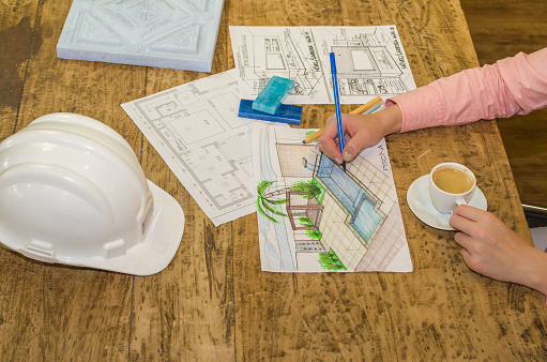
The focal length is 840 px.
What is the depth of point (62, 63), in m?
1.294
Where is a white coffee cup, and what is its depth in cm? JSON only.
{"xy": [451, 185], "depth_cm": 115.8}
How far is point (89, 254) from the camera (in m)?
1.061
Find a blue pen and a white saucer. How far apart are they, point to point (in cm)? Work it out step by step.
Blue pen: pixel (337, 107), depth ≈ 120.8 cm
White saucer: pixel (429, 209), depth ≈ 116.4 cm
Difference across the image ≈ 19.0 cm
Depth difference = 120.8 - 116.4 = 4.4 cm
Total distance = √(difference across the image² + depth difference²) = √(19.0² + 4.4²) = 19.5 cm
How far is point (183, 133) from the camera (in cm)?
123.4
